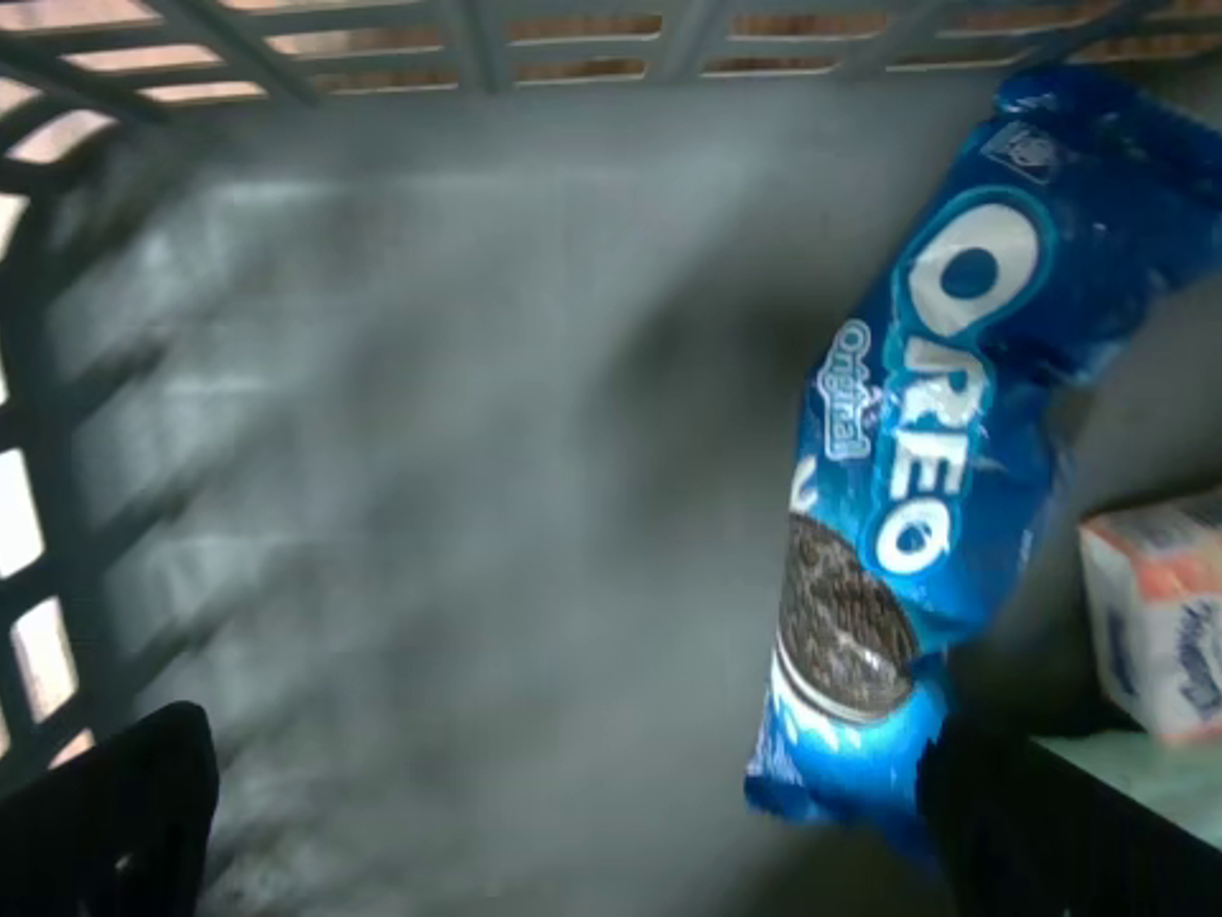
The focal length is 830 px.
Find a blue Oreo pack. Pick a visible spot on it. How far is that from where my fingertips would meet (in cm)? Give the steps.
Where the fingertips would meet: pixel (558, 753), depth: about 9.5 cm
Blue Oreo pack: pixel (1101, 202), depth: about 15.7 cm
Forward = object depth - fingertip depth = 15.7 - 9.5 = 6.2 cm
Right of the fingertips: about 10.3 cm
Down from the fingertips: about -8.3 cm
Total distance = sqrt(forward^2 + right^2 + down^2) = sqrt(6.2^2 + 10.3^2 + (-8.3)^2) = 14.6 cm
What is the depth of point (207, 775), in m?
0.096
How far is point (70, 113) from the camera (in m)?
0.148
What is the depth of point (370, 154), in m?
0.175
